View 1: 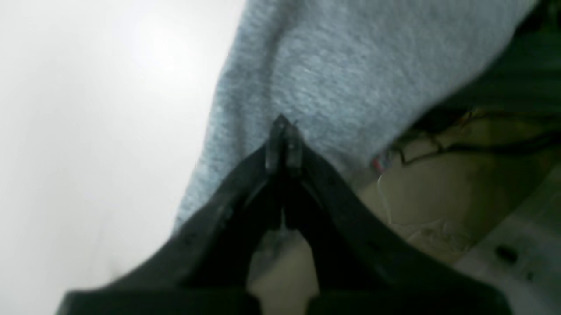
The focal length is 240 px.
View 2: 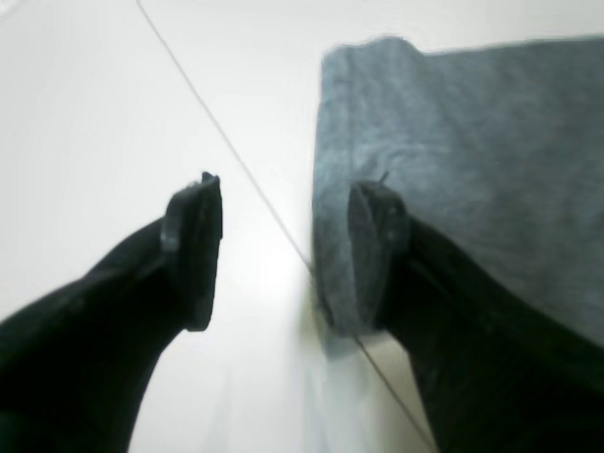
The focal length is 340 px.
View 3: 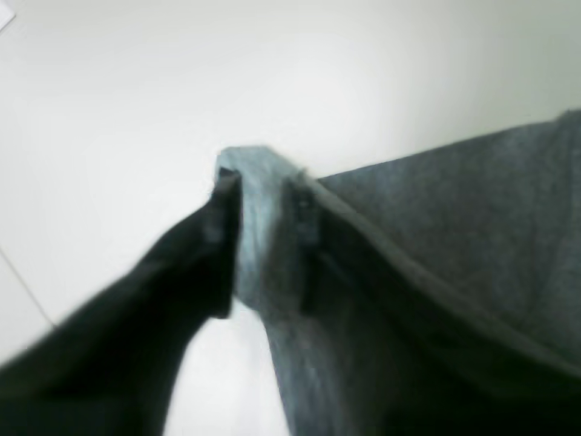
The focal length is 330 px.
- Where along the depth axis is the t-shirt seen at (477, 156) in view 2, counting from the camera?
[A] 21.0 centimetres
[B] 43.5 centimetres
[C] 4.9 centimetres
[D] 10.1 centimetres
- A
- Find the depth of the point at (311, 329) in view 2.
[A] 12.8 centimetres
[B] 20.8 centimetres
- B
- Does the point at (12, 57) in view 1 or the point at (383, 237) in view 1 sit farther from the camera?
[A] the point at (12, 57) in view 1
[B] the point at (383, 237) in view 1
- A
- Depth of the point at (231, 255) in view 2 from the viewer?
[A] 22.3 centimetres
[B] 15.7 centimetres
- A
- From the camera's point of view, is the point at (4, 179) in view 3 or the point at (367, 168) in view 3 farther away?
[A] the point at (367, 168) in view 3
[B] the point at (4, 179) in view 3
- B
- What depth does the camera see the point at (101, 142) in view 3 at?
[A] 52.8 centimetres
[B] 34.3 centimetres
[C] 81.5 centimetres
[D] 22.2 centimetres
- D
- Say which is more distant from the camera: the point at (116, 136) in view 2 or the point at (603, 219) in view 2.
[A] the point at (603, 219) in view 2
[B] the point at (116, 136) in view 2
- B
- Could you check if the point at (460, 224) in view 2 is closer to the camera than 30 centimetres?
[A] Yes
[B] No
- A
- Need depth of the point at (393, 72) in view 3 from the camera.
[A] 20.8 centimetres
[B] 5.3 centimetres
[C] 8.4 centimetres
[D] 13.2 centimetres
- A
